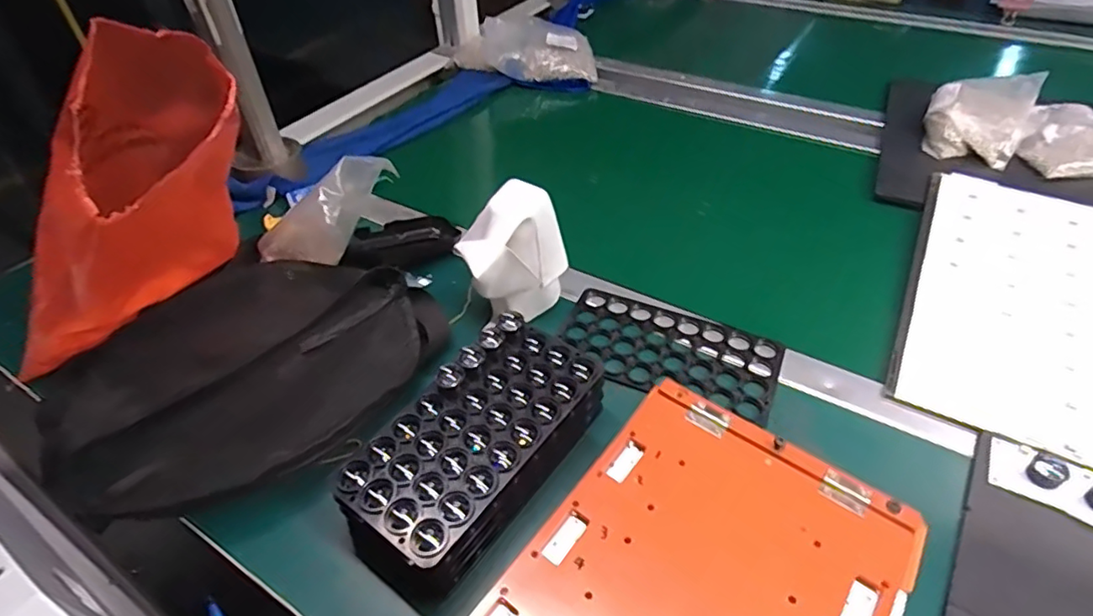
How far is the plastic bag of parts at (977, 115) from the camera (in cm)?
76.0
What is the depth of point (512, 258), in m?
0.510
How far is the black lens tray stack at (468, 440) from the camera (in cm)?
43.0
